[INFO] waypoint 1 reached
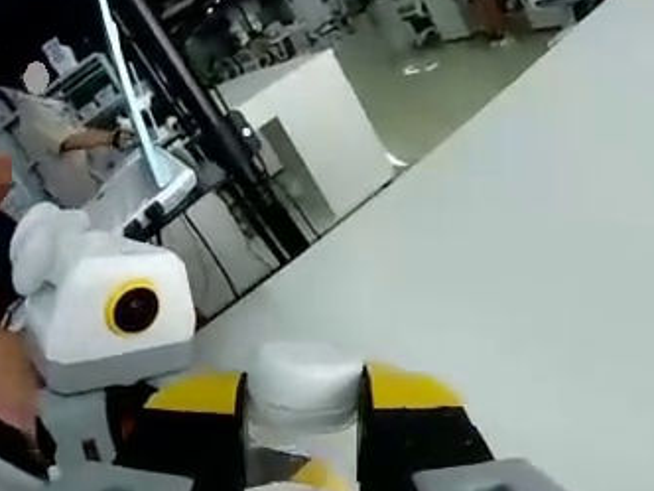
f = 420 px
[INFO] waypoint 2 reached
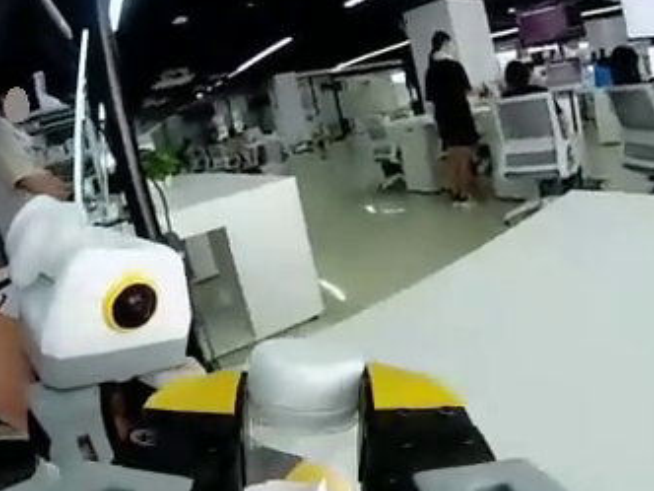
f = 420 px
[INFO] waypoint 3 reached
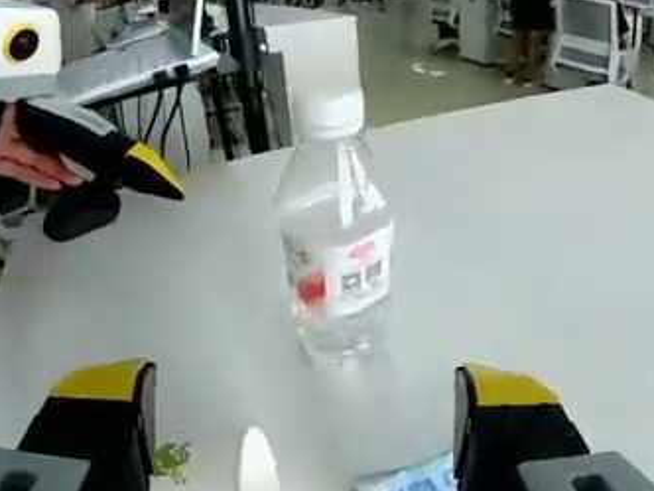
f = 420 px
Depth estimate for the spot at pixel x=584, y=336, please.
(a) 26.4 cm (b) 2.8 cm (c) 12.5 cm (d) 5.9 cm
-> (a) 26.4 cm
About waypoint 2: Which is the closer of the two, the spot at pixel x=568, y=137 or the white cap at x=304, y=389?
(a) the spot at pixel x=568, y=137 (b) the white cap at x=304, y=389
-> (b) the white cap at x=304, y=389
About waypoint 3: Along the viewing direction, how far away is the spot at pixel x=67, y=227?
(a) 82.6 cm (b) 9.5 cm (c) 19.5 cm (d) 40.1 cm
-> (d) 40.1 cm
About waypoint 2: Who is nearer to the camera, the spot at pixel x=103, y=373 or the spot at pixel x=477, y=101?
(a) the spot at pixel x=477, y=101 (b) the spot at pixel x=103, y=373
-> (b) the spot at pixel x=103, y=373
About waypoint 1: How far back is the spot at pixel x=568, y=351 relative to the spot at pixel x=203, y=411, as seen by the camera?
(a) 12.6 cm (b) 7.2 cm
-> (a) 12.6 cm
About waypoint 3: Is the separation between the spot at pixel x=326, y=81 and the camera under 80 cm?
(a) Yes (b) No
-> (b) No
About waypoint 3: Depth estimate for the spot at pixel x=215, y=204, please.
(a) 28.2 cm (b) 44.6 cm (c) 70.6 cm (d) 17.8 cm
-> (b) 44.6 cm
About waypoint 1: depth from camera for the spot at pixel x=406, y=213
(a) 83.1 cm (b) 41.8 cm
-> (b) 41.8 cm
